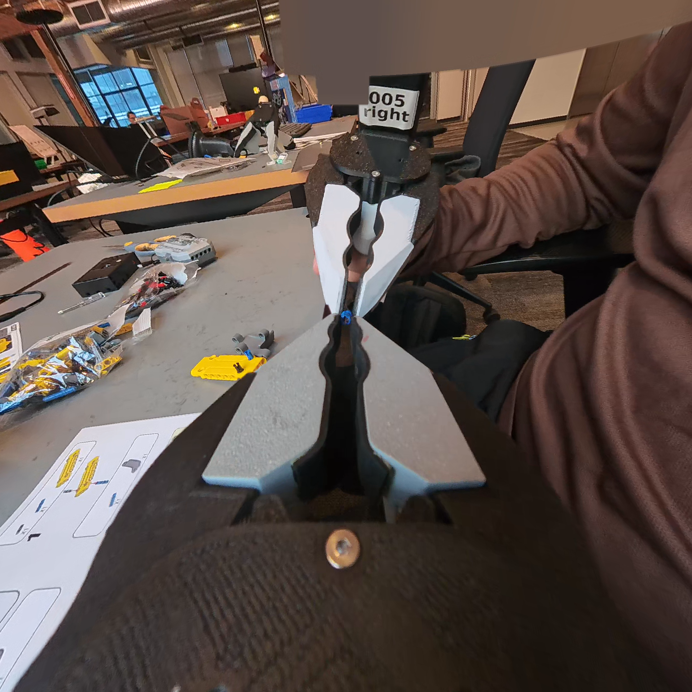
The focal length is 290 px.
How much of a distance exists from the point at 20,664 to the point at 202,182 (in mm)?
763

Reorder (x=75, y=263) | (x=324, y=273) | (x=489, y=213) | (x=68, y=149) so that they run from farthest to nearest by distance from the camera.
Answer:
(x=68, y=149) → (x=75, y=263) → (x=489, y=213) → (x=324, y=273)

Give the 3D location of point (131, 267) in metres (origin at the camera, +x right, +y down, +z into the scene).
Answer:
(-0.375, -0.138, 0.508)

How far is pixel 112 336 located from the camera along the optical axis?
350 millimetres

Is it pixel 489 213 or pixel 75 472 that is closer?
pixel 75 472

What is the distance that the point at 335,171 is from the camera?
8.00 inches

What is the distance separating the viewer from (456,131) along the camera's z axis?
4.501 meters

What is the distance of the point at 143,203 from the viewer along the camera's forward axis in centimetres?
68.3

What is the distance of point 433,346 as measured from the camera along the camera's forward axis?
388mm

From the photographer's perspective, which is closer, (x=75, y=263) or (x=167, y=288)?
(x=167, y=288)

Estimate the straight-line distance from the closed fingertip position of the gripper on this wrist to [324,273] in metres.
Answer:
0.035

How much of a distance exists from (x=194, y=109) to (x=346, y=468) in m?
4.608

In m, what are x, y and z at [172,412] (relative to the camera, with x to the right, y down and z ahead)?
(-0.144, 0.055, 0.242)

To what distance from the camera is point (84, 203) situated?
0.699m

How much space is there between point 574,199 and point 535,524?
0.370 meters

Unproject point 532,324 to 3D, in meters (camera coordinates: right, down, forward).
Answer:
(0.798, -0.093, 1.242)

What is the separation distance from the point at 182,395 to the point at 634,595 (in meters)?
0.317

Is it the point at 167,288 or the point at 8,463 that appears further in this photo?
the point at 167,288

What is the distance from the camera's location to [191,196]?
66.7cm

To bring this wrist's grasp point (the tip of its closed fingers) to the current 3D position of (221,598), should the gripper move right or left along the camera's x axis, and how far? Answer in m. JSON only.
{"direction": "left", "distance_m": 0.019}

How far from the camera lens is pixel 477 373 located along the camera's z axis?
0.310m

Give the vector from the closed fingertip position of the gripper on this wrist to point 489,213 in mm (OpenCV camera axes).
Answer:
(157, -129, 164)

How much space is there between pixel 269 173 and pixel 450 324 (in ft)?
1.840

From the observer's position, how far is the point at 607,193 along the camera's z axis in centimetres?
30.0

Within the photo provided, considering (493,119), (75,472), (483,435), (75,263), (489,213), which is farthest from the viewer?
(493,119)

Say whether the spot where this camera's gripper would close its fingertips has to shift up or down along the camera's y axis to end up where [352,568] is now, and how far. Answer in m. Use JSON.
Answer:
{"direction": "down", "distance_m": 0.051}

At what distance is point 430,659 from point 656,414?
0.184m
